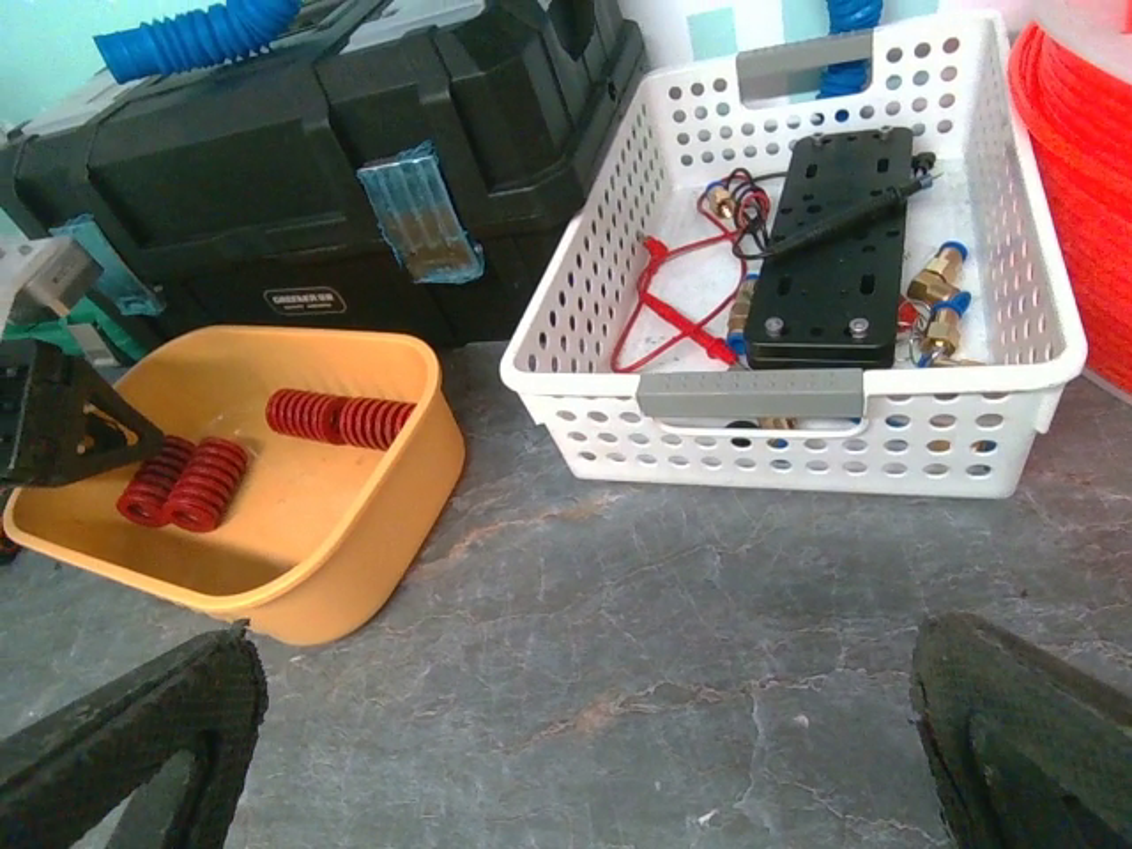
true width of the white basket: 209 mm
the black plastic toolbox distance from viewpoint: 372 mm
range the white basket at 941,432 to the black plastic toolbox at 218,172: 375 mm
